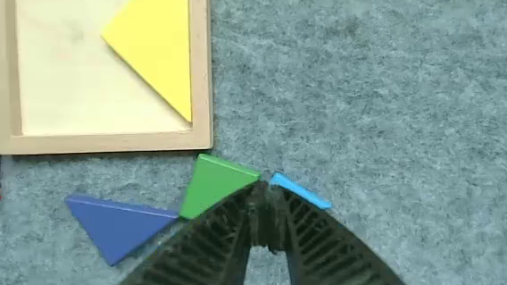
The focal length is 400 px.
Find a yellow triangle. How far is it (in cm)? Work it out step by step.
Pixel: (147, 32)
Edges: (103, 32), (188, 30)
Span in pixels = √((188 - 103)² + (32 - 30)²) = 85 px
Actual span ≈ 4.6 cm
Distance = focal length × actual span / span in pixels = 400 × 4.6 / 85 = 21.6 cm
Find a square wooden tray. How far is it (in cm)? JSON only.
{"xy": [72, 98], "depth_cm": 22.5}
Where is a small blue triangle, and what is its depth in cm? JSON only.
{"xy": [118, 226], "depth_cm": 21.9}
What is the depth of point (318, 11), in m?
0.217
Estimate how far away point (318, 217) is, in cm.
11.0
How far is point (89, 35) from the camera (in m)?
0.223
